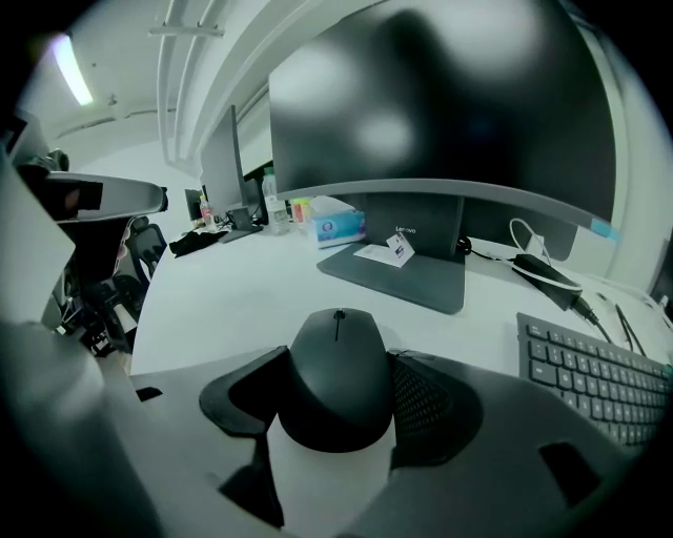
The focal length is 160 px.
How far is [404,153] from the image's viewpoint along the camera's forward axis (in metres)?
0.152

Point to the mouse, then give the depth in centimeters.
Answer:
(338, 377), 6.7 centimeters

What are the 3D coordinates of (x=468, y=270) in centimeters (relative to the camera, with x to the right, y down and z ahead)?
(20.6, 0.1, 21.0)

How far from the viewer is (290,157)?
0.261m

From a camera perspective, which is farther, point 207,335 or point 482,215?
point 482,215

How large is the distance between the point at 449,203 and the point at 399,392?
0.244 meters

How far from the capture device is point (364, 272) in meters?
0.220

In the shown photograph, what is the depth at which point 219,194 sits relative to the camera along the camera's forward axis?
53.0 cm

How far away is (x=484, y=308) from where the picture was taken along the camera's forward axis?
0.140m

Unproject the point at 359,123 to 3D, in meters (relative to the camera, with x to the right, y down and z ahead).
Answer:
(0.028, -0.194, 0.165)

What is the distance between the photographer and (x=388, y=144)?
15.8 centimetres

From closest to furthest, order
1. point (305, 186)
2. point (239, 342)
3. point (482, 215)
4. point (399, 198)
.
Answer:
point (239, 342) < point (399, 198) < point (305, 186) < point (482, 215)

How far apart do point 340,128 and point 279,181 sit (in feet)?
0.590

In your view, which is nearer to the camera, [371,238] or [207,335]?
[207,335]

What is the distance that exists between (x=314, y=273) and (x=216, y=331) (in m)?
0.159

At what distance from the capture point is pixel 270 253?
1.174 ft

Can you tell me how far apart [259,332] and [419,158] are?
0.258m

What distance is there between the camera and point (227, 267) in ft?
1.045
